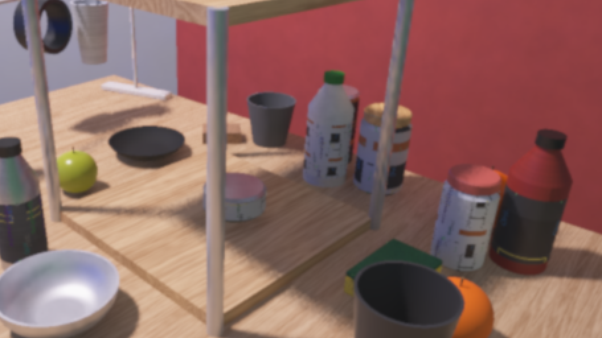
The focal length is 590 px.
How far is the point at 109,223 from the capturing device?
2.396 ft

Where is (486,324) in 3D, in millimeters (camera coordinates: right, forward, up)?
(172, 576, -146)

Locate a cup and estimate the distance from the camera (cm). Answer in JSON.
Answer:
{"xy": [91, 29], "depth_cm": 99.9}

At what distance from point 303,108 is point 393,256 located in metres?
0.69

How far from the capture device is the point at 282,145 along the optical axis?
1.03 metres

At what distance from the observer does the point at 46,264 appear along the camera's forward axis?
621 millimetres

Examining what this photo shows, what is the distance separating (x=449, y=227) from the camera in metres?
0.71

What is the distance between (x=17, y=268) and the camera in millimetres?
597

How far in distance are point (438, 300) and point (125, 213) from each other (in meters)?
0.42

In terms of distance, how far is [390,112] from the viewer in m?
0.73

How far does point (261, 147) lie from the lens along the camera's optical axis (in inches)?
40.28

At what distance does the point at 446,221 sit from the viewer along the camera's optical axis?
71.0 centimetres

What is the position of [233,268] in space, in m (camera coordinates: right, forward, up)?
(-0.078, 0.668, -0.114)
